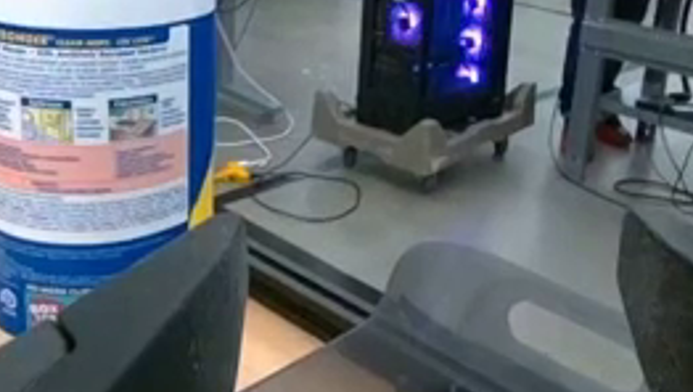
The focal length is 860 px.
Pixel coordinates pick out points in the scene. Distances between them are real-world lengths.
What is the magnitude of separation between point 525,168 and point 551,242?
48.6cm

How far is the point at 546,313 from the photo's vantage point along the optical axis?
0.371 m

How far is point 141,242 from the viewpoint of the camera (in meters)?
0.385

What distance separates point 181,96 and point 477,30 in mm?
2108

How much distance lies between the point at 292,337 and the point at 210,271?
353 millimetres

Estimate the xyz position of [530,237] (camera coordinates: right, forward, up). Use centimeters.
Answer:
(49.9, 237.5, -10.6)

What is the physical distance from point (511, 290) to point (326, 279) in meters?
0.122

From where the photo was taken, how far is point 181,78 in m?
0.364

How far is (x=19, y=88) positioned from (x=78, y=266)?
0.081 meters

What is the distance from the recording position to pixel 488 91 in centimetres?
251.5

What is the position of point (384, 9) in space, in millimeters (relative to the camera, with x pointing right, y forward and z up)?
(104, 2298, 504)

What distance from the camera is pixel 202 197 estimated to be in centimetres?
40.8

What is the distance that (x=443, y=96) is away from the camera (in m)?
2.379

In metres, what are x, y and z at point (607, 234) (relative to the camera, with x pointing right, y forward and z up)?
(0.721, 2.419, -0.102)

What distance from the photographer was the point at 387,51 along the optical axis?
2.340 metres

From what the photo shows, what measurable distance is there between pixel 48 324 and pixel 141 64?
28.6 centimetres

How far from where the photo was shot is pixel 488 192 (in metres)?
2.628

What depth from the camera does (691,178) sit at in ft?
9.056
